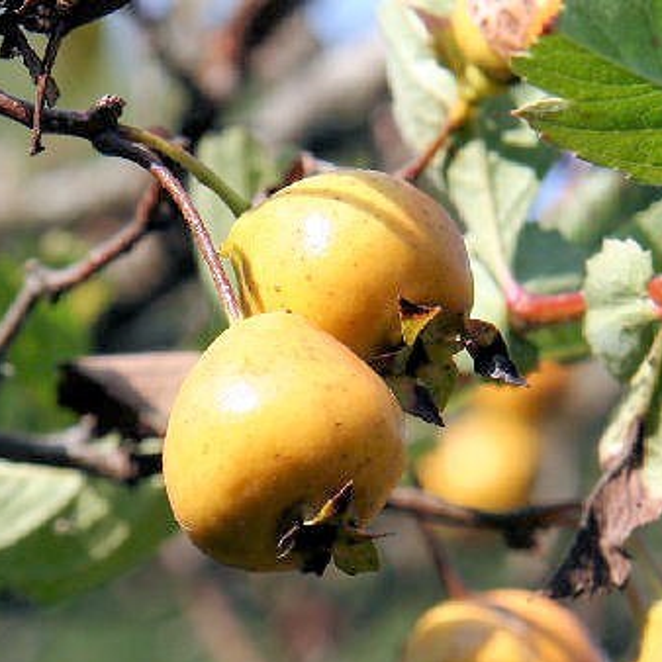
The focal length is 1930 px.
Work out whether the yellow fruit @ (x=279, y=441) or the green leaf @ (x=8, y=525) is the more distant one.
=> That's the green leaf.
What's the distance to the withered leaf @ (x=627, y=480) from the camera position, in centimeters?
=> That's 17 centimeters.
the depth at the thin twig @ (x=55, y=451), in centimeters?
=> Roughly 19 centimeters from the viewpoint.
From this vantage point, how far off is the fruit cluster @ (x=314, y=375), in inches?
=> The depth is 5 inches.
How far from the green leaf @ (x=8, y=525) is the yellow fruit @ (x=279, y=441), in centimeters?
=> Close to 10 centimeters.
